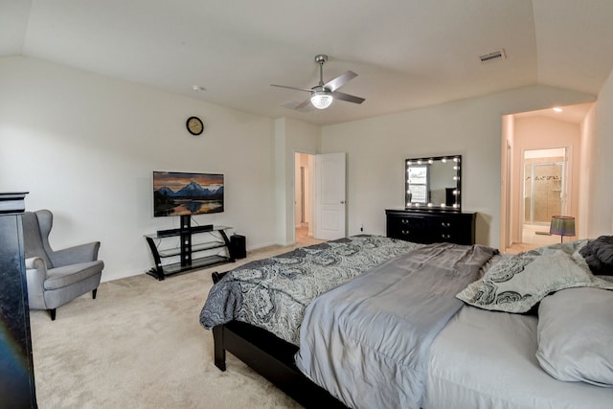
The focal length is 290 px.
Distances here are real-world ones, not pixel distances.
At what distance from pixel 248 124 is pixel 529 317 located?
5.21 meters

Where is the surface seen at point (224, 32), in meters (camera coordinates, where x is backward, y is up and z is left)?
(-2.73, 1.65, 0.78)

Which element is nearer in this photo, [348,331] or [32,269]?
[348,331]

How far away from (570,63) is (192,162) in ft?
16.6

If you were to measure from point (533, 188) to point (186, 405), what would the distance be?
9879mm

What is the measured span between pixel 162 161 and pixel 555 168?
9.66 meters

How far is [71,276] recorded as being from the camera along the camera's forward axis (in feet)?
9.27

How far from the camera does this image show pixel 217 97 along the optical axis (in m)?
4.63

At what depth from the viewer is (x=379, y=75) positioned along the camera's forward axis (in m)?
3.72

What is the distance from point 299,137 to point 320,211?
1.77 m

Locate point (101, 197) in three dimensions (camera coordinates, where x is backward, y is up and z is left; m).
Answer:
(-3.85, 0.09, 2.77)

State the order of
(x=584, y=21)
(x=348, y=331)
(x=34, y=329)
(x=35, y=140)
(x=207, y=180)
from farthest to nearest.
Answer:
(x=207, y=180) > (x=35, y=140) > (x=34, y=329) > (x=584, y=21) > (x=348, y=331)

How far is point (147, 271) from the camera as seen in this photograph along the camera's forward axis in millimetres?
4254

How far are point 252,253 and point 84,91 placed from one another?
3.46 metres

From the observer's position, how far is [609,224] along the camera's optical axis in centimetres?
267

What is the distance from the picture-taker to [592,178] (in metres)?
3.69

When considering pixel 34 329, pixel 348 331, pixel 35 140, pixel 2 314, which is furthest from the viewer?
pixel 35 140

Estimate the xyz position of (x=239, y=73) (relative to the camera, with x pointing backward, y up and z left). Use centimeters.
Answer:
(-369, 169, 86)

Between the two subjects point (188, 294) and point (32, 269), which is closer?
point (32, 269)

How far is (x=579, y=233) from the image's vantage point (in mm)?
4918

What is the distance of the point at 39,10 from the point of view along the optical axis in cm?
241

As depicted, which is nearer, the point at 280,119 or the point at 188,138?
the point at 188,138

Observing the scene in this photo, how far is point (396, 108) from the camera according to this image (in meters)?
5.29
